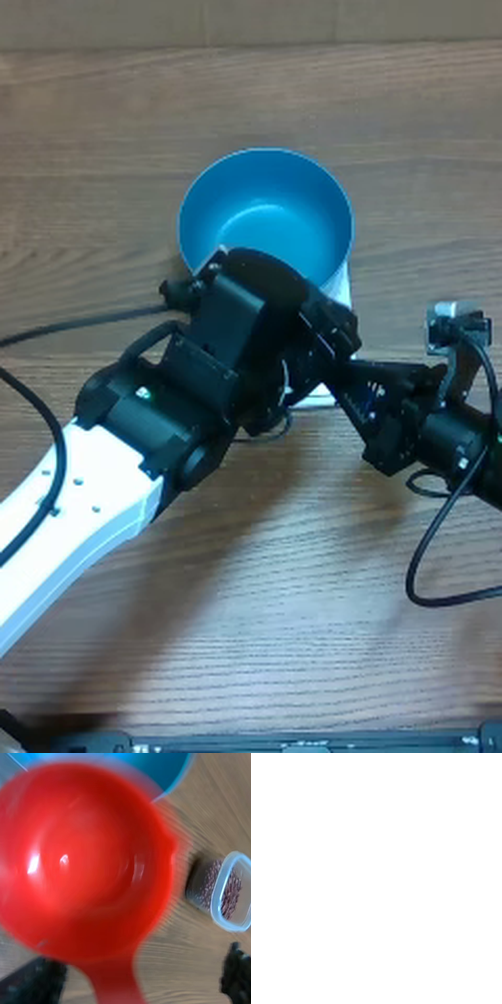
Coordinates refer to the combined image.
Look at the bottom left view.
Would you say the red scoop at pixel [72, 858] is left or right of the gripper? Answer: Left, no doubt.
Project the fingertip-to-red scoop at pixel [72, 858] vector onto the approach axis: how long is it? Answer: Roughly 1.4cm ahead of the tips.
